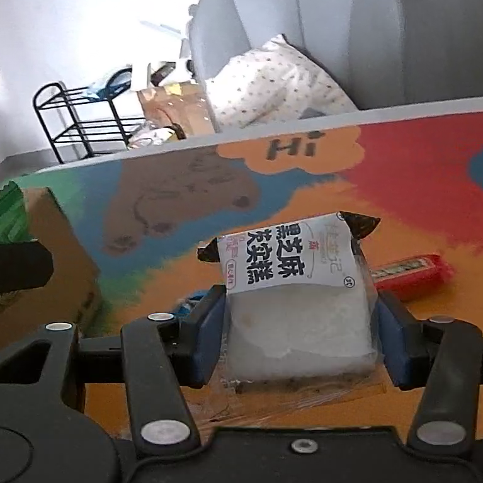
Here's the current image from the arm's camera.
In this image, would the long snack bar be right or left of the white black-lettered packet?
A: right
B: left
A
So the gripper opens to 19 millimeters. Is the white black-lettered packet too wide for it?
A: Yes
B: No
A
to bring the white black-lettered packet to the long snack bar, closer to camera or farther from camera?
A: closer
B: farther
B
